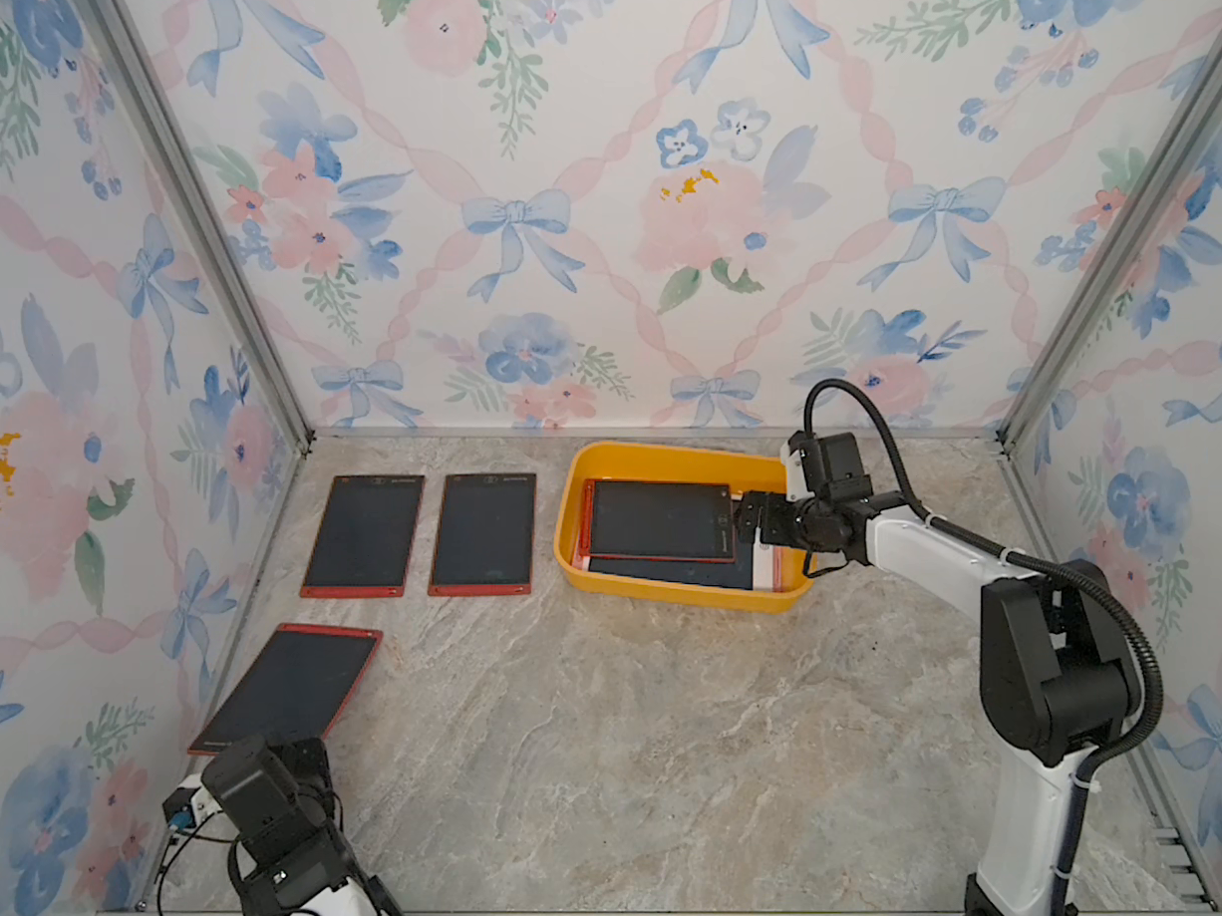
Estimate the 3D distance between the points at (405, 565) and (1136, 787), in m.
0.968
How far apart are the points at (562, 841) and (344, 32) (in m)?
0.929
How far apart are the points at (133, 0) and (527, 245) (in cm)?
48.4
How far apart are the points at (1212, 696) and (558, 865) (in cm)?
76.4
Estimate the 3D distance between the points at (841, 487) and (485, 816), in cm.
54.4
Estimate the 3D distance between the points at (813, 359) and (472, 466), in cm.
56.1
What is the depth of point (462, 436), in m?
1.227
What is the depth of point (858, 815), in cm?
85.3
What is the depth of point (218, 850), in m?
0.826
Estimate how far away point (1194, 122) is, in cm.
84.8
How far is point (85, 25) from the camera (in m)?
0.764
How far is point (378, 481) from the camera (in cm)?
115.5
